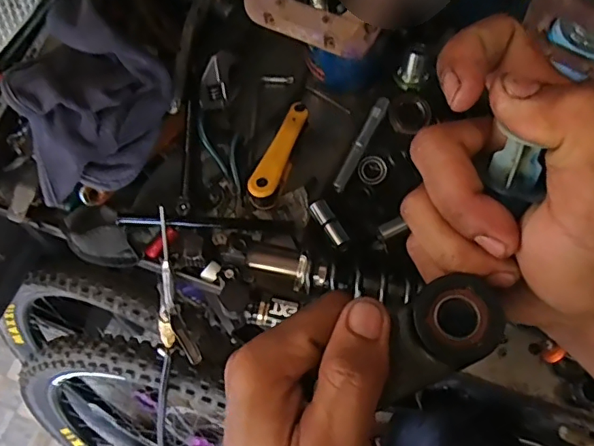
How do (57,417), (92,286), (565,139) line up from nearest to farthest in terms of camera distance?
(565,139)
(92,286)
(57,417)

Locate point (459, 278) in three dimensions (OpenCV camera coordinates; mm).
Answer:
(66, 22, 208)

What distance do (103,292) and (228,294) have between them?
0.345m

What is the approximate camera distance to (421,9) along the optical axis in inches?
24.51

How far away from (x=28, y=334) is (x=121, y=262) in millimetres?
644

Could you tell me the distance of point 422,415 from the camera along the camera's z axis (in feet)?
2.409

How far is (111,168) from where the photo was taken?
1.706 feet

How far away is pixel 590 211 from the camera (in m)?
0.172

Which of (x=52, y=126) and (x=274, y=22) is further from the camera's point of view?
(x=52, y=126)

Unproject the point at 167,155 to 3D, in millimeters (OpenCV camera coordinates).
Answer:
(-144, -75, 572)

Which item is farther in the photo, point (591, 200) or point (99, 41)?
point (99, 41)

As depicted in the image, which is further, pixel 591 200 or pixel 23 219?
pixel 23 219

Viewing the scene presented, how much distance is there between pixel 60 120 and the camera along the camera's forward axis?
499 mm

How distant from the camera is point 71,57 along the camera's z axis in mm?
512

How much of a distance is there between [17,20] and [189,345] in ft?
1.253

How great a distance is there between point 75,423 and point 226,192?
0.751 m

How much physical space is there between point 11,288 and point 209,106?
1.496 feet

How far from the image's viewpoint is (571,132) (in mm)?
168

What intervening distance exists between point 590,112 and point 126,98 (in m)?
0.446

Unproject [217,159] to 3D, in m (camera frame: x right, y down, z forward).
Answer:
(-0.088, -0.070, 0.567)

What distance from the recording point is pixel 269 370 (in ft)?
0.698

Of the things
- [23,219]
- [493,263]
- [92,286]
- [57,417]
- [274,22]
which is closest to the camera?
[493,263]

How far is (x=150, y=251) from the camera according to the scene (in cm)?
53.7
